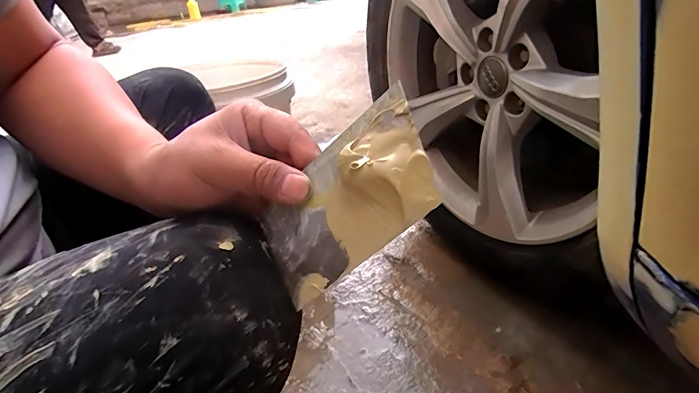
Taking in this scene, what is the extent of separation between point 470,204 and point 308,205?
21.59 inches

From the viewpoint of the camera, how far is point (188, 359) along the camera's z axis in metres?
0.219

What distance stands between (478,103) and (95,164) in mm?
527

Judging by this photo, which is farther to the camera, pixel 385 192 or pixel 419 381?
pixel 419 381

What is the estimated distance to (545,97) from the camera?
1.673 feet

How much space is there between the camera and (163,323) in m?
0.219

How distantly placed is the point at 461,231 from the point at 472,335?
192 millimetres

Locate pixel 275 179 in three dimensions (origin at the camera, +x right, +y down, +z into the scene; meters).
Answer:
(-0.045, -0.010, 0.248)

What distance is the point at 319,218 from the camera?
24.6 centimetres

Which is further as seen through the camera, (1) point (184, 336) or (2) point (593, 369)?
(2) point (593, 369)

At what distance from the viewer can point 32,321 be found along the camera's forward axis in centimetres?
22.1

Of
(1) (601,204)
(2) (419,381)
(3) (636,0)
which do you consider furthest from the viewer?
(2) (419,381)

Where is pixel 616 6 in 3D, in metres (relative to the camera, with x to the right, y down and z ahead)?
(0.133, -0.095, 0.202)

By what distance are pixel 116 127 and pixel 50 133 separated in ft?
0.262

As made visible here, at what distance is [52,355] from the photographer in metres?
0.210

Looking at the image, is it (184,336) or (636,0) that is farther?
(184,336)

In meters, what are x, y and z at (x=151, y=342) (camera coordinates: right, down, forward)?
(-0.105, 0.077, 0.215)

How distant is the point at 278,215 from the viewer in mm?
266

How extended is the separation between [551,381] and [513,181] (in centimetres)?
28.2

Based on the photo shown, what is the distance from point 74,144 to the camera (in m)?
0.341

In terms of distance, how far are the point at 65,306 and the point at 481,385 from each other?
510 mm

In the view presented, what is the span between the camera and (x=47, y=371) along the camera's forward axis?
20.7 cm

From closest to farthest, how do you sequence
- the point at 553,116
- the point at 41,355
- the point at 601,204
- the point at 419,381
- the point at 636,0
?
1. the point at 636,0
2. the point at 41,355
3. the point at 601,204
4. the point at 553,116
5. the point at 419,381
